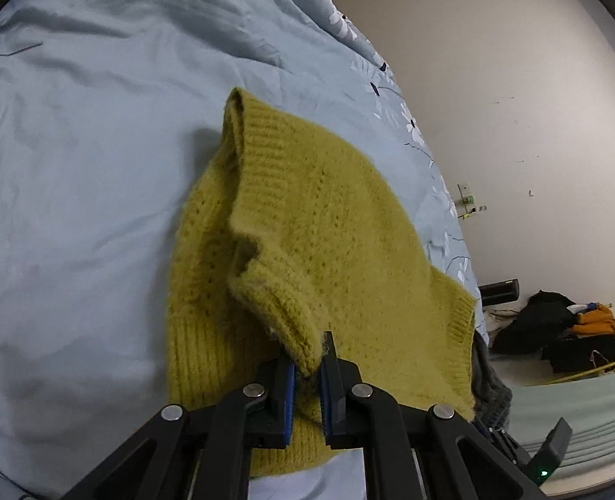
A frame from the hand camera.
- distance from camera to the mustard-yellow knitted sweater located at x=333, y=223: 18.8 cm
- estimated depth of the surface at x=257, y=435: 6.1 cm
- depth to the wrinkled pale blue duvet located at x=83, y=172: 12.8 cm
- camera depth of the surface at x=431, y=133: 162.8 cm
- the surface at x=192, y=304 camera depth: 12.0 cm
- closest between the surface at x=209, y=425 and the surface at x=142, y=62: The surface at x=209, y=425
- the surface at x=435, y=143 camera distance: 163.9 cm
